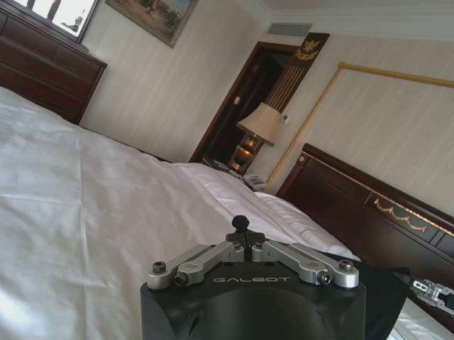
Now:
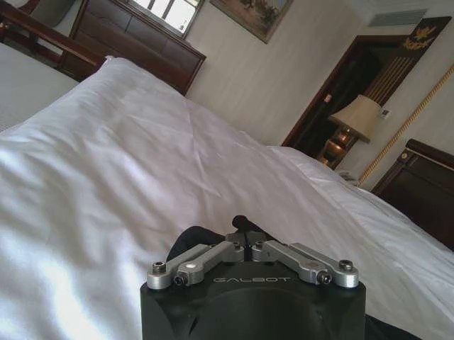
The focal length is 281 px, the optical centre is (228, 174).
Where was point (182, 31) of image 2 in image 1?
[76, 34]
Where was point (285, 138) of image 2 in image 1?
[199, 142]
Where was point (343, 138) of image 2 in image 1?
[251, 143]
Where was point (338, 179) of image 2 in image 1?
[244, 194]
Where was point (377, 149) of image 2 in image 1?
[280, 152]
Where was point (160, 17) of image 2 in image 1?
[46, 17]
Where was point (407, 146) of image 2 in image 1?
[303, 149]
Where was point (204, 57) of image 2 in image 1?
[105, 65]
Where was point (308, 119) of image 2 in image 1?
[220, 121]
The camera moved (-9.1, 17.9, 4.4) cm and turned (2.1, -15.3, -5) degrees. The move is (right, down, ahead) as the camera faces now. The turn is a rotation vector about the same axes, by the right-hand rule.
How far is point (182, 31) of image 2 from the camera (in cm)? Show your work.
Same point in image 1: (76, 34)
Lens distortion: small
Corrected for the turn = (76, 34) rotated by (-2.1, 15.3, 5) degrees = (175, 50)
Parallax in y = 50 − 31 = 19 px
Pixels from centre = 50 − 174 = -124 px
Depth = (focal length × move down − pixels from centre × move ahead) ÷ parallax = (281 × 17.9 − (-124) × 4.4) ÷ 19 = (5029.9 − (-545.6)) ÷ 19 = 5575.5 ÷ 19 = 293.4 cm
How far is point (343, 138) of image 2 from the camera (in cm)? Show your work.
Same point in image 1: (251, 143)
Lens distortion: small
Corrected for the turn = (251, 143) rotated by (-2.1, 15.3, 5) degrees = (332, 158)
Parallax in y = 158 − 138 = 20 px
Pixels from centre = 158 − 174 = -16 px
Depth = (focal length × move down − pixels from centre × move ahead) ÷ parallax = (281 × 17.9 − (-16) × 4.4) ÷ 20 = (5029.9 − (-70.4)) ÷ 20 = 5100.3 ÷ 20 = 255.0 cm
